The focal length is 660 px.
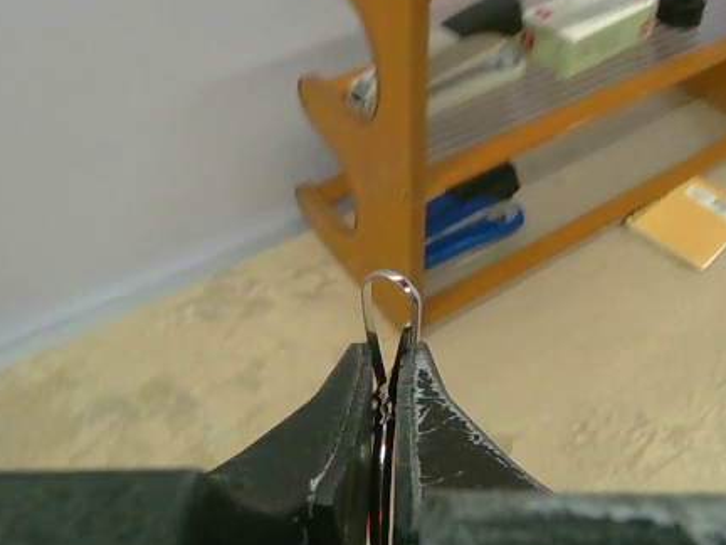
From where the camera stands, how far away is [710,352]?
495mm

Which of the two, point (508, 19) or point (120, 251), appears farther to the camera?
point (120, 251)

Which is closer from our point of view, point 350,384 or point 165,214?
point 350,384

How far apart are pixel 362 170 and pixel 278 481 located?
38.6cm

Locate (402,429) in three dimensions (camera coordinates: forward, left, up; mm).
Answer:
(96, -6, -23)

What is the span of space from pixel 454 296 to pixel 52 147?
0.316 meters

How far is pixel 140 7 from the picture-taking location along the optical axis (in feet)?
1.484

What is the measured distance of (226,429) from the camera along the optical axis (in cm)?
48.2

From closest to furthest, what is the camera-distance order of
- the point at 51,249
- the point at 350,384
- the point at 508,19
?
1. the point at 350,384
2. the point at 508,19
3. the point at 51,249

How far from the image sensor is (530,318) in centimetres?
53.0

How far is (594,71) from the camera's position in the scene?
502mm

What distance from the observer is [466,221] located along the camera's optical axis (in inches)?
22.12

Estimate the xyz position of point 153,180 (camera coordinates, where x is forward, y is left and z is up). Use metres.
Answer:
(0.540, 0.167, 0.074)

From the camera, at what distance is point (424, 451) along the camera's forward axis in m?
0.085

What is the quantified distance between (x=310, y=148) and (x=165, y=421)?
261 mm

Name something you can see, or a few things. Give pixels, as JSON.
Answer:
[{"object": "thin silver wire keyring", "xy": [392, 276]}]

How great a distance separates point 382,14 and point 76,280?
1.181ft

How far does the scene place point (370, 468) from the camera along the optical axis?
99mm
